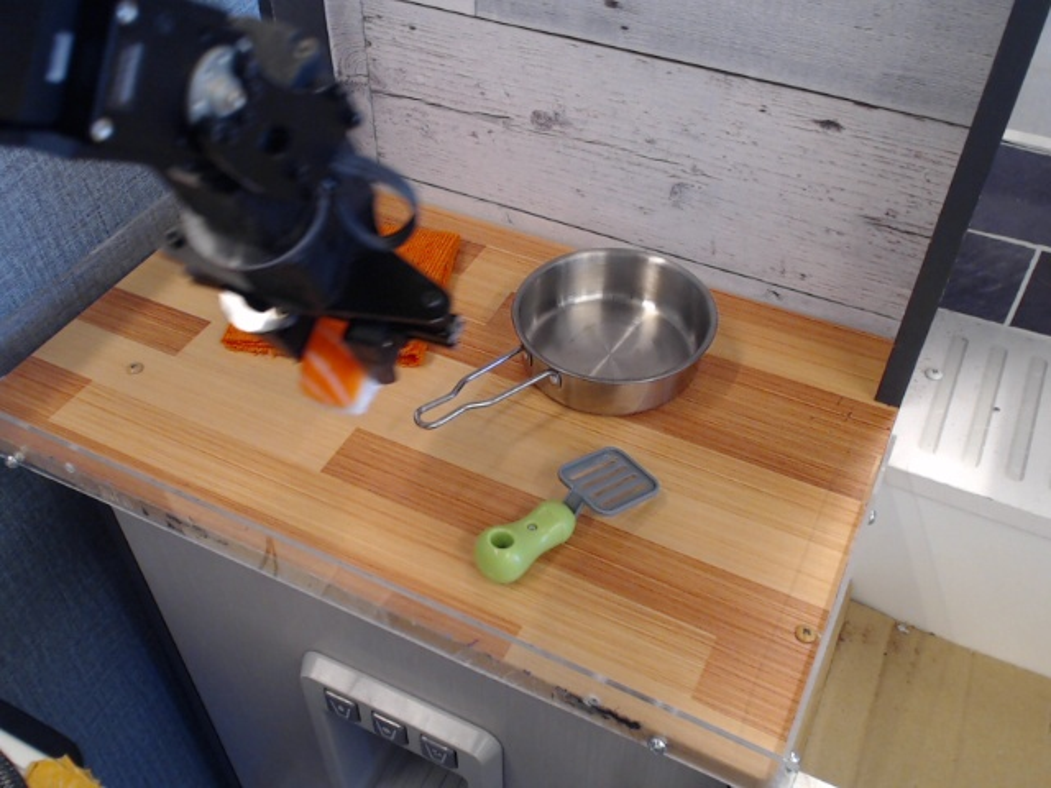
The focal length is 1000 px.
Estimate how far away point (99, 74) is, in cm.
18.6
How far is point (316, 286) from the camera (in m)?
0.302
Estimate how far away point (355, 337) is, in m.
0.329
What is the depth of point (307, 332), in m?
0.380
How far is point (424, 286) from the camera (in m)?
0.316
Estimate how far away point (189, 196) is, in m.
0.261
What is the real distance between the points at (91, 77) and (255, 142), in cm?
4.7
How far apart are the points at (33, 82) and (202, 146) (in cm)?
4.5
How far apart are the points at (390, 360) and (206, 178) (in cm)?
11.1
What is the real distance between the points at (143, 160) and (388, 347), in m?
0.136
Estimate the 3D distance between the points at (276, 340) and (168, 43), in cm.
17.0
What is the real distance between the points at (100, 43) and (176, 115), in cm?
2.4
